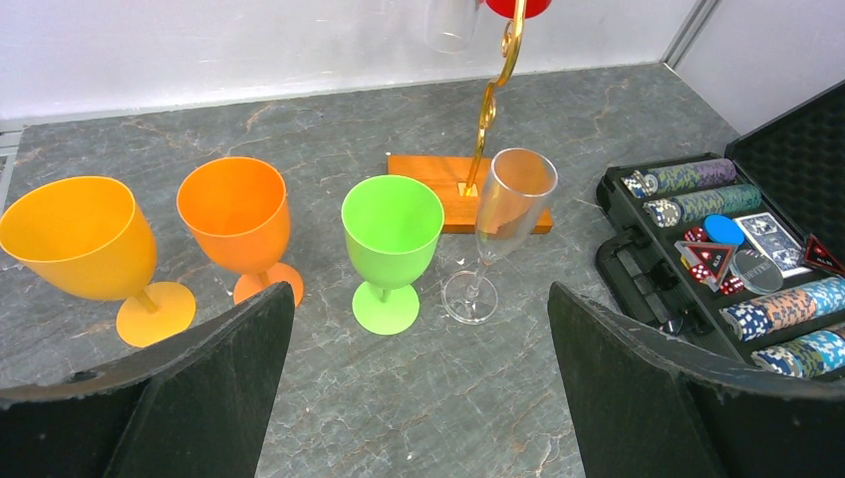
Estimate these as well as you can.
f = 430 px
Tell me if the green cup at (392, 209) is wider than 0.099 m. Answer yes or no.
no
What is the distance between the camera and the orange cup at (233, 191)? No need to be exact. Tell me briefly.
Around 0.38 m.
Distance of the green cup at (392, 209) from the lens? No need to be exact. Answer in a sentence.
It's roughly 0.40 m from the lens.
